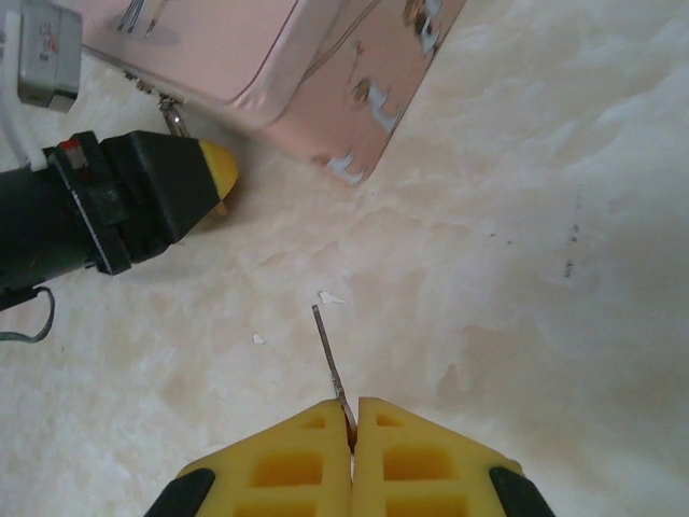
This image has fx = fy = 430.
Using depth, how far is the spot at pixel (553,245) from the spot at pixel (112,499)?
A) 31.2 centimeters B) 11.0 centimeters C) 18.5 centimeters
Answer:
A) 31.2 centimeters
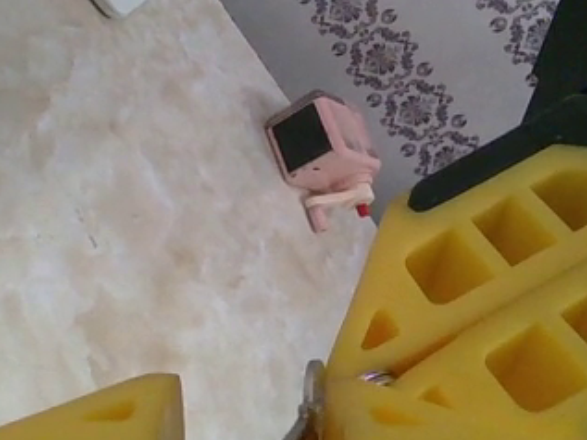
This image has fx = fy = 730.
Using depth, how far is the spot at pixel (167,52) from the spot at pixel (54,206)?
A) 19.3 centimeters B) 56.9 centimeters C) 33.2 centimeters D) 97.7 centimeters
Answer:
A) 19.3 centimeters
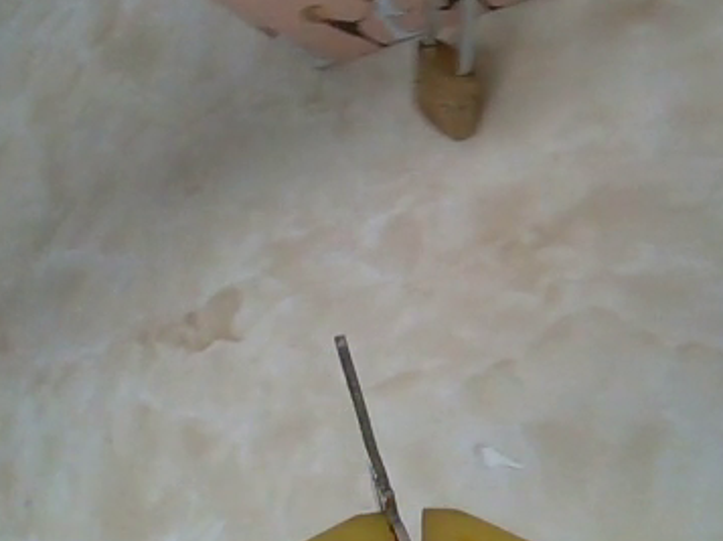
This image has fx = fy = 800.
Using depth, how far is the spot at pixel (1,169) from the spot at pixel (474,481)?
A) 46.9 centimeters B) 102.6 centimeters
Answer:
A) 46.9 centimeters
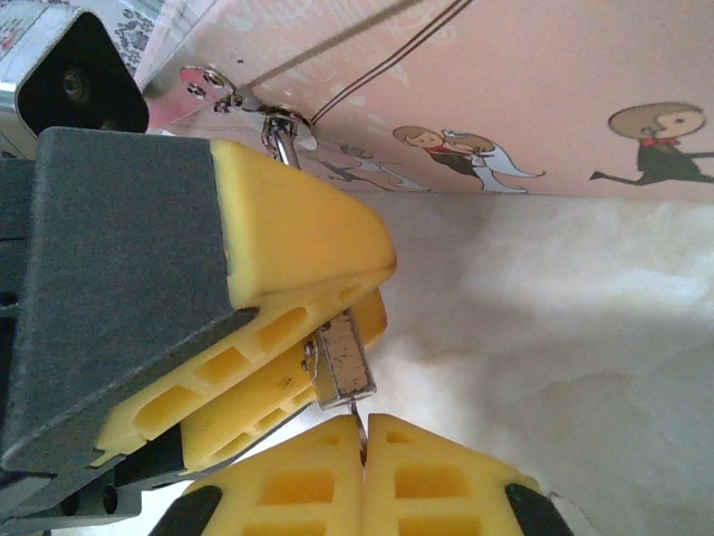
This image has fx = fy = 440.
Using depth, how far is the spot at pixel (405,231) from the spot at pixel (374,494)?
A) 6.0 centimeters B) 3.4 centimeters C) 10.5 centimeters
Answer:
C) 10.5 centimeters
